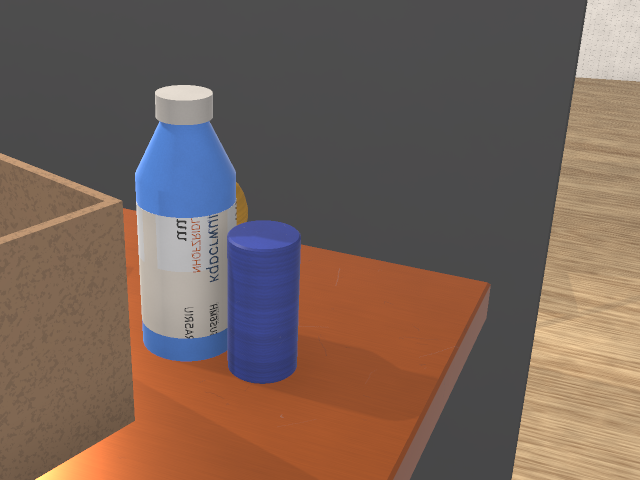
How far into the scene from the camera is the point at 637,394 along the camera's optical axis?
1.658m

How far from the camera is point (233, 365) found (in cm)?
49.4

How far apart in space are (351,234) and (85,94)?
330mm

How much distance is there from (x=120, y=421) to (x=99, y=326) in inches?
2.31

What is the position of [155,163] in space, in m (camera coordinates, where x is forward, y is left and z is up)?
(0.470, 0.086, 0.040)

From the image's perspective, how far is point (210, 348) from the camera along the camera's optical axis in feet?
1.673

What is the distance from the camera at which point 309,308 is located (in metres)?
0.570

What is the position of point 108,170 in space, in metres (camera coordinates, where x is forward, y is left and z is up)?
(1.007, 0.236, 0.078)

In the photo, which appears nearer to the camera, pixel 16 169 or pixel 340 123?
pixel 16 169

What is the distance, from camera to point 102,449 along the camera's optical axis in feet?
1.427

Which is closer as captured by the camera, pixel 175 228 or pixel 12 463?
pixel 12 463

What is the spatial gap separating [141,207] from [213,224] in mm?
40

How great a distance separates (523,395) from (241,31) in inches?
18.23

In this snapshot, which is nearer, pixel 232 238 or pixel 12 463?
pixel 12 463

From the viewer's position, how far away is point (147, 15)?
915 millimetres

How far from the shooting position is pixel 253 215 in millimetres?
958

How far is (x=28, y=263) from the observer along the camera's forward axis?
14.76 inches
